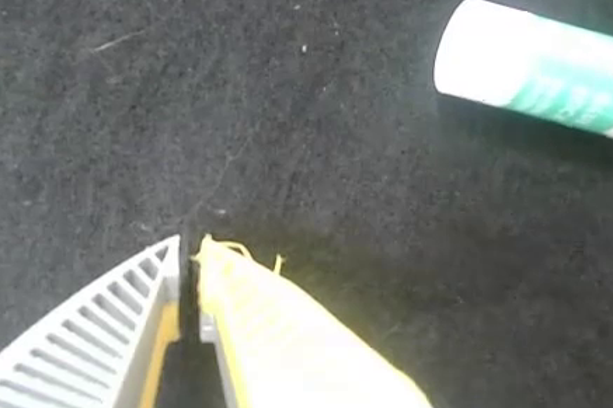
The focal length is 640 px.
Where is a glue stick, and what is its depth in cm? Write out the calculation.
Pixel: (566, 87)
Edges: (555, 122), (580, 29)
Size in pixels = √((580 − 555)² + (122 − 29)²) = 96 px
True size ≈ 2.1 cm
Depth = focal length × true size ÷ size in pixels = 640 × 2.1 ÷ 96 = 14.0 cm
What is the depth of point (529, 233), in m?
0.153
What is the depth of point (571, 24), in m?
0.157
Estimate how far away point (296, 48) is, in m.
0.156
